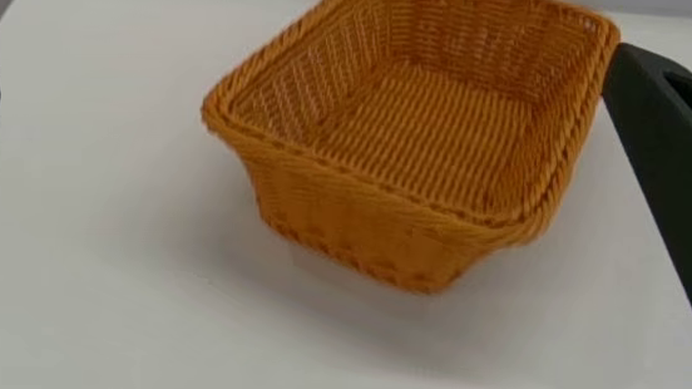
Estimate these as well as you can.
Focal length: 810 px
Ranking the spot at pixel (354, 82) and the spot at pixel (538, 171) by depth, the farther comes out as the spot at pixel (354, 82).
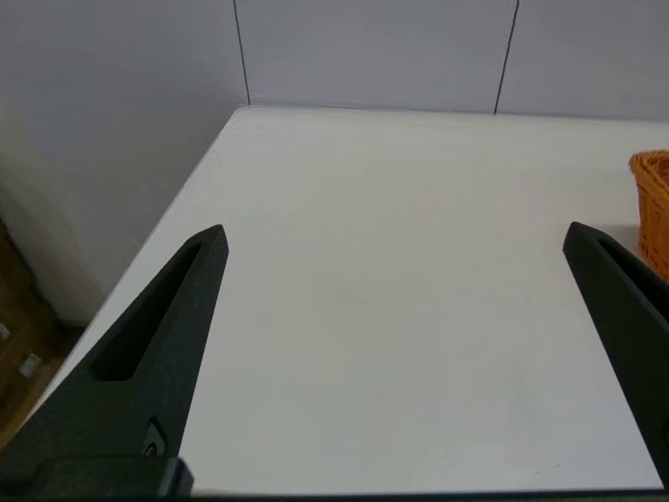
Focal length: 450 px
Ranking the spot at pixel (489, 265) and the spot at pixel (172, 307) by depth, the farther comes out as the spot at pixel (489, 265).
